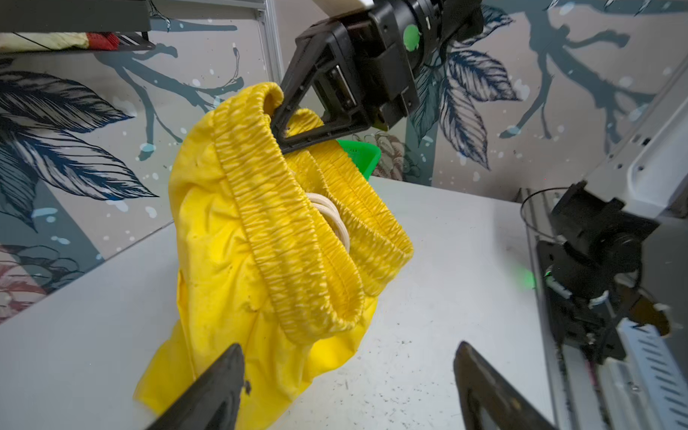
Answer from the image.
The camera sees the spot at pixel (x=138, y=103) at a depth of 519 mm.
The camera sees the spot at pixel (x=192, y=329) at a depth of 156 mm.
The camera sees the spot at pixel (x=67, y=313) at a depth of 393 mm.
